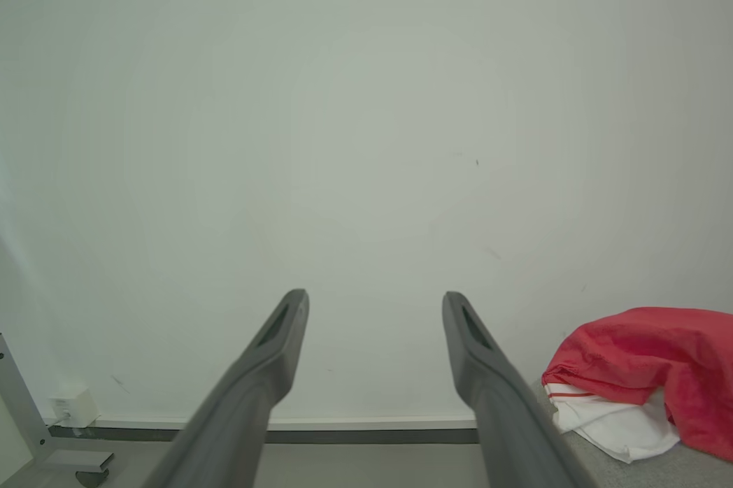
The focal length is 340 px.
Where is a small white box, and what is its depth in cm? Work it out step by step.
Location: (74, 403)
Edges: (55, 416), (93, 401)
Size in the image = sqrt((93 - 55)^2 + (416 - 401)^2) = 41 px
Physical size ≈ 9.5 cm
Depth = focal length * physical size / size in the image = 340 * 9.5 / 41 = 78.8 cm
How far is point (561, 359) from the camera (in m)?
0.368
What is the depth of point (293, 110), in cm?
58.7
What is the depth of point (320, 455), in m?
0.774
